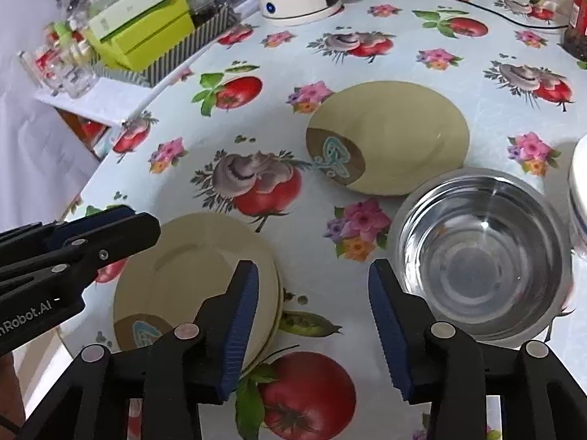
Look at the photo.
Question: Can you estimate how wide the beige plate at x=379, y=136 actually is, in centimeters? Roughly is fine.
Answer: 15

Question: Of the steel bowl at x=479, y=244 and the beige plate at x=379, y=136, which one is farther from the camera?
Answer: beige plate

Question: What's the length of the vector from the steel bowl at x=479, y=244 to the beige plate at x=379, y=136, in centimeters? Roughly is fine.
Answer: 13

